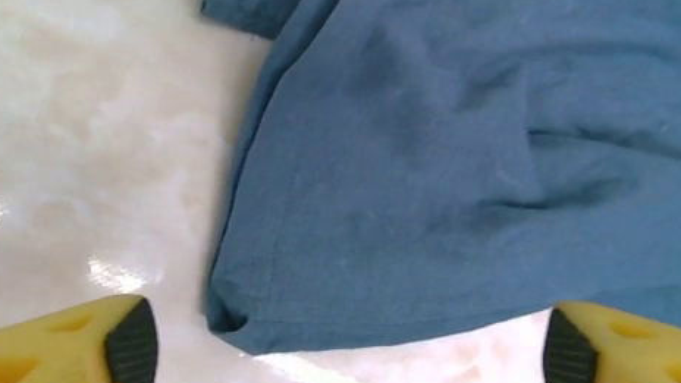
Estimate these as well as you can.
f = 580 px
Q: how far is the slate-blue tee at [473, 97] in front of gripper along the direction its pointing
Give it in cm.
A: approximately 12.9 cm
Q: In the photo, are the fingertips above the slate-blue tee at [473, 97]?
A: no
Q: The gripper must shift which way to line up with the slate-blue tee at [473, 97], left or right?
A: right
